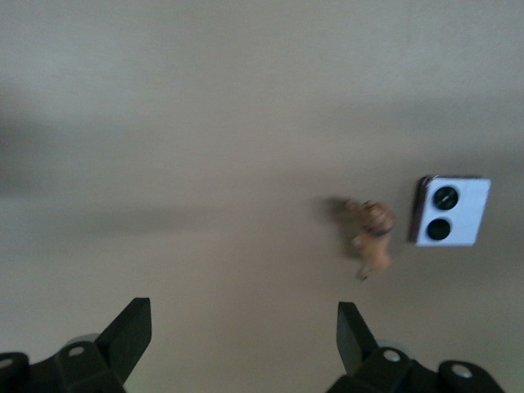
What does the phone located at (x=452, y=210) measure across? Measure in inches.
Roughly 3.2 inches.
depth of the lion located at (x=372, y=233)
Measure in inches.
Close to 12.6 inches.
Any idea how far the phone located at (x=452, y=210) is from the lion located at (x=372, y=233)? Measure in inches.
It comes to 4.7 inches.
